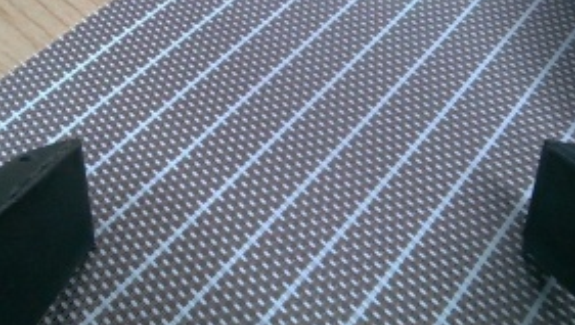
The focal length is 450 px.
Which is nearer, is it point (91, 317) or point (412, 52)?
point (91, 317)

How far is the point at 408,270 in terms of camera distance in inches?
3.74

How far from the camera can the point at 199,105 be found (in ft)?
0.36

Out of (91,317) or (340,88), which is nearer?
(91,317)

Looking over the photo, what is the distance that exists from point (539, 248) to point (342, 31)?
0.07m

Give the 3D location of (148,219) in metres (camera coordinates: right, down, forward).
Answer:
(-0.031, 0.012, 0.097)

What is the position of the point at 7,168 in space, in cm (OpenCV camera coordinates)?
(-4.6, 0.1, 7.0)

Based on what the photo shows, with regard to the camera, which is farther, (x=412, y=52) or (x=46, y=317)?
(x=412, y=52)

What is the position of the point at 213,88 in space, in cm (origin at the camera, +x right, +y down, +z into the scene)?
(-1.9, -1.9, 11.1)

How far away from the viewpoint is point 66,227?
74 mm

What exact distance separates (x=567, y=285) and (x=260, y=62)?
0.263 ft

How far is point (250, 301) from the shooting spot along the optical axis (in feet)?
0.30

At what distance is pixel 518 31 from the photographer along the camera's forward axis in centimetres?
12.1

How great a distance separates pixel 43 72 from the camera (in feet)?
0.36

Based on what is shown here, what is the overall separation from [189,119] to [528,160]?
0.265 ft

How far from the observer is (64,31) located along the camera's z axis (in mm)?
117

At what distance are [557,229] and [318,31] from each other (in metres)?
0.07

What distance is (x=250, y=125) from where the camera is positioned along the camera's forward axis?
107mm

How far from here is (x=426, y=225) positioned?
9.9 centimetres

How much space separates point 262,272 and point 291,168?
24 mm

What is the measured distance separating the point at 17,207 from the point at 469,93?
10.1 cm
